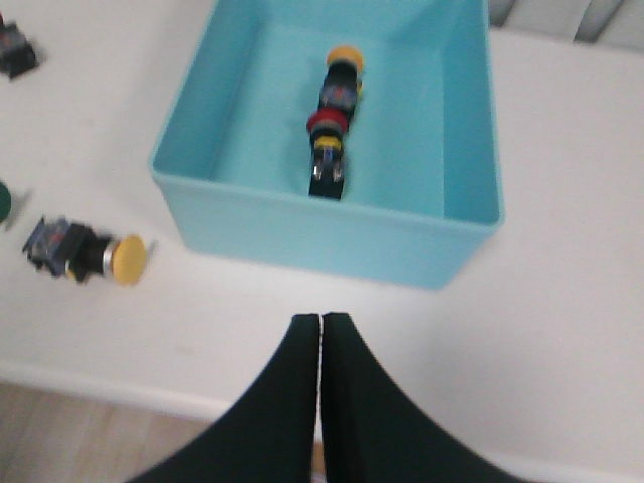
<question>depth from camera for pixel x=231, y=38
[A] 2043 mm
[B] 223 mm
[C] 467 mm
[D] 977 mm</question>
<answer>[C]</answer>
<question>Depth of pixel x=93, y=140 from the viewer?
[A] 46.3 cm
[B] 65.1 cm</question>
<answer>[A]</answer>
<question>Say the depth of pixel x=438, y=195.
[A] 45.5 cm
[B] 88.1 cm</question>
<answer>[A]</answer>
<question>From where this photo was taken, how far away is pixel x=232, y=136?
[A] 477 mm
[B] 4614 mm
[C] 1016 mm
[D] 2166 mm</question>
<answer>[A]</answer>
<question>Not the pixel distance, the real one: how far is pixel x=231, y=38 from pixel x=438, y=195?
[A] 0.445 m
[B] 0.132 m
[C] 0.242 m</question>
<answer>[C]</answer>
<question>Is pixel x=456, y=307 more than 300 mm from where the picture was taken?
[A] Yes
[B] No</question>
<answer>[A]</answer>
